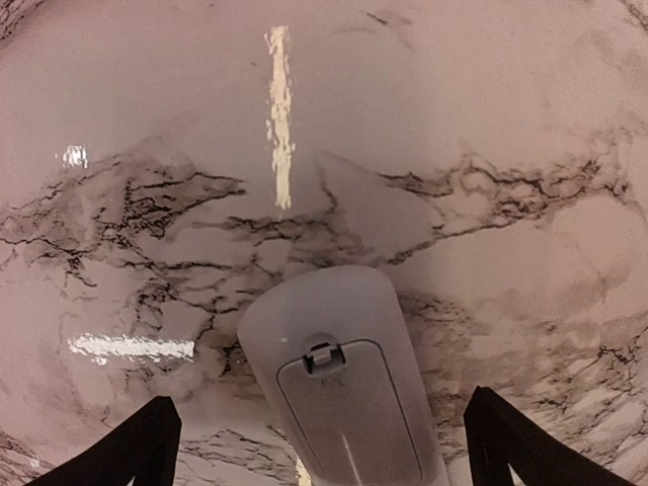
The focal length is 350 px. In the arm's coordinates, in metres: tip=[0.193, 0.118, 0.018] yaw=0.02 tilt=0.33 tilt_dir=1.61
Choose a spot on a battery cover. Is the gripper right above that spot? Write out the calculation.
Battery cover: at (349, 419)
Where the gripper would land: (324, 415)
Error right in the picture ≈ 0.008 m
Error up in the picture ≈ 0.001 m
Picture right, in the arm's axes = (cos(yaw), sin(yaw)) = (cos(0.02), sin(0.02)) = (1.000, 0.020)
Picture up, in the arm's axes = (-sin(yaw), cos(yaw)) = (-0.020, 1.000)
Move = error right * picture right + error up * picture up = 0.008 * (1.000, 0.020) + 0.001 * (-0.020, 1.000) = (0.008, 0.001) m
Target = tip + move = (0.193, 0.118) + (0.008, 0.001) = (0.201, 0.119) m
Distance to move = sqrt(0.008^2 + 0.001^2) = 0.008 m
Lined up (within 0.02 m)? 0.008 < 0.02, so yes
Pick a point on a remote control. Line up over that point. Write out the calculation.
Remote control: at (339, 304)
Where the gripper would land: (324, 415)
Error right in the picture ≈ 0.005 m
Error up in the picture ≈ 0.035 m
Picture right, in the arm's axes = (cos(yaw), sin(yaw)) = (cos(0.02), sin(0.02)) = (1.000, 0.020)
Picture up, in the arm's axes = (-sin(yaw), cos(yaw)) = (-0.020, 1.000)
Move = error right * picture right + error up * picture up = 0.005 * (1.000, 0.020) + 0.035 * (-0.020, 1.000) = (0.004, 0.035) m
Target = tip + move = (0.193, 0.118) + (0.004, 0.035) = (0.197, 0.153) m
Distance to move = sqrt(0.004^2 + 0.035^2) = 0.035 m
Lined up before the move (within 0.02 m)? 0.035 >= 0.02, so no
